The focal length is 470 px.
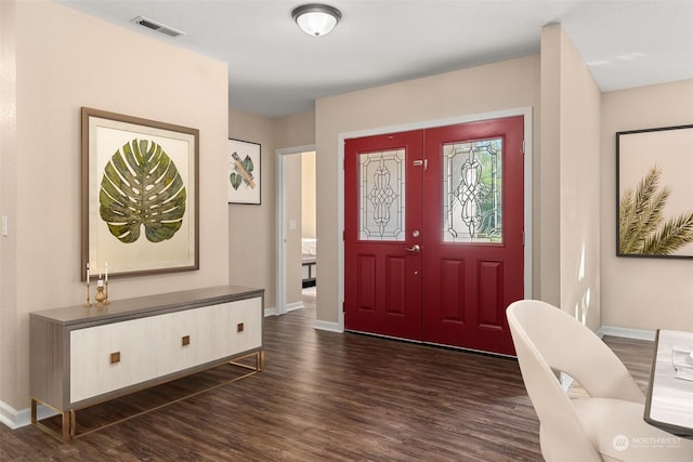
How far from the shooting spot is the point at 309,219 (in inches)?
390

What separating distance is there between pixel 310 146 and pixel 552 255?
3.23m

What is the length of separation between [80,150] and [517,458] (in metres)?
3.07

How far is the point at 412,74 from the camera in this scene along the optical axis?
428 cm

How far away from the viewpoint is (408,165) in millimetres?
4434

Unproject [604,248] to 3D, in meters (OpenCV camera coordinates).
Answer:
(2.66, 0.18, 4.80)

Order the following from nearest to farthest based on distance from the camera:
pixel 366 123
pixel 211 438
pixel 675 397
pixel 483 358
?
pixel 675 397 → pixel 211 438 → pixel 483 358 → pixel 366 123

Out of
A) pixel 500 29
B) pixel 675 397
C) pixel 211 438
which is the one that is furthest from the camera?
pixel 500 29

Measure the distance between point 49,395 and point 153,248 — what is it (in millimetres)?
1159

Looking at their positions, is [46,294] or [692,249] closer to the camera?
[46,294]

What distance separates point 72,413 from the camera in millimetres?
2482

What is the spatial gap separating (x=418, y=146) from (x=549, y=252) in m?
1.64

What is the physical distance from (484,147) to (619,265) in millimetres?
2040

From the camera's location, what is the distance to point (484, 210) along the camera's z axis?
4.04 meters

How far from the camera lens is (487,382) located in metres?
3.34

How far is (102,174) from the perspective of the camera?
304cm

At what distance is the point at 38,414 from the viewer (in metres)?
2.71

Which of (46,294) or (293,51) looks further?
(293,51)

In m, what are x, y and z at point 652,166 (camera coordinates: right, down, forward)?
(2.95, -0.63, 4.48)

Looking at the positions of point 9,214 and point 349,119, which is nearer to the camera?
point 9,214

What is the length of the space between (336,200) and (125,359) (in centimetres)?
272

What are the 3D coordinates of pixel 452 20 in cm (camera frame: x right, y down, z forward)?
(71, -142, 312)

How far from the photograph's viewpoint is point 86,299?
298cm
